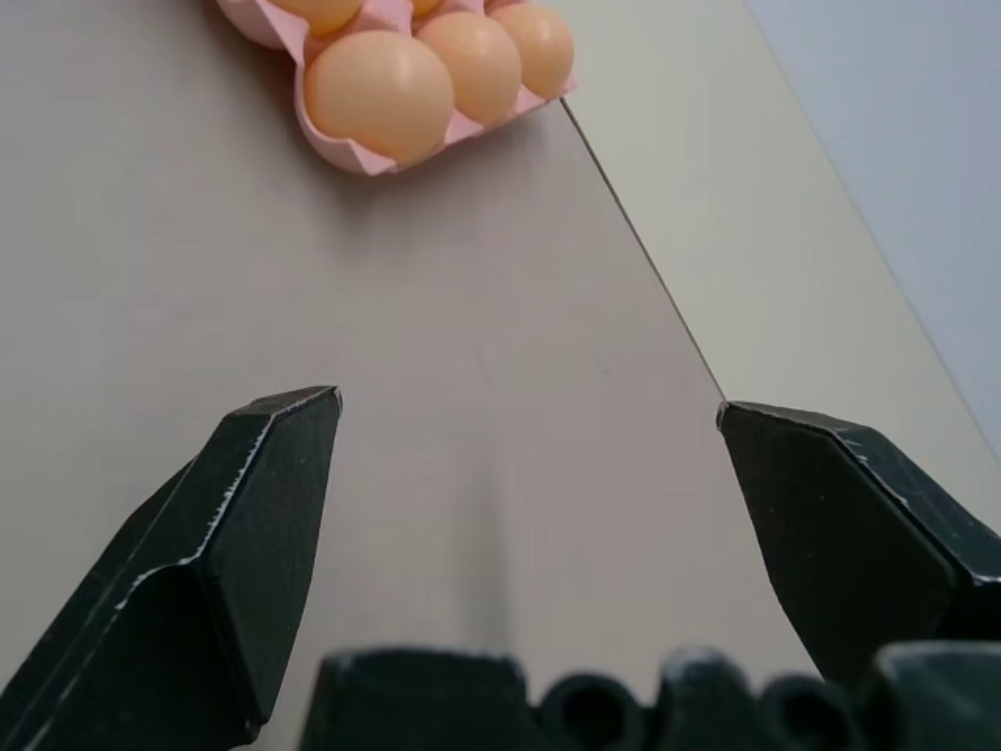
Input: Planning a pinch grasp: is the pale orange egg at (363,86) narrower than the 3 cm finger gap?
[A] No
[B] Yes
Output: [A] No
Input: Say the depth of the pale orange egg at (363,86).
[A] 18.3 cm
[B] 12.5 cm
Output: [A] 18.3 cm
